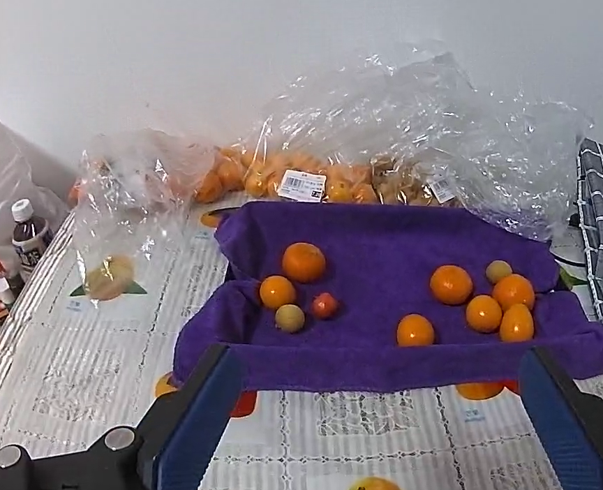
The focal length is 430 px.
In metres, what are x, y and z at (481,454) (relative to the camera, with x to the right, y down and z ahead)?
(0.128, 0.159, 0.274)

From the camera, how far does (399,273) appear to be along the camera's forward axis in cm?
43.6

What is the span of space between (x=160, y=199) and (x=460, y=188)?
35.0 centimetres

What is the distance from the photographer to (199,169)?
51.7 cm

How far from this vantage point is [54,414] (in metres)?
0.299

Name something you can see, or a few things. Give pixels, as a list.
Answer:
- purple towel (373,345)

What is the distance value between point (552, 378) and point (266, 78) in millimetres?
564

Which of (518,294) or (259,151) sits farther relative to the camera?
(259,151)

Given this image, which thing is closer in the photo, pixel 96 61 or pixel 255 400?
pixel 255 400

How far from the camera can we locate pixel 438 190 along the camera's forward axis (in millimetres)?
504

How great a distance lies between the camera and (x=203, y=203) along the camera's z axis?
548 mm

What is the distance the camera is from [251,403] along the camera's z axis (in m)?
0.322

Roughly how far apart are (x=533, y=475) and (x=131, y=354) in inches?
13.59

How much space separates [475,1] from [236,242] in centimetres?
45.6

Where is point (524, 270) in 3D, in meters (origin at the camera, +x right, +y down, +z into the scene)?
(0.242, 0.029, 0.424)

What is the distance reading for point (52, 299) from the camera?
0.405 metres

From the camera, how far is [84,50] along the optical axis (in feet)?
1.775

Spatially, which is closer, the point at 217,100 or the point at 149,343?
the point at 149,343
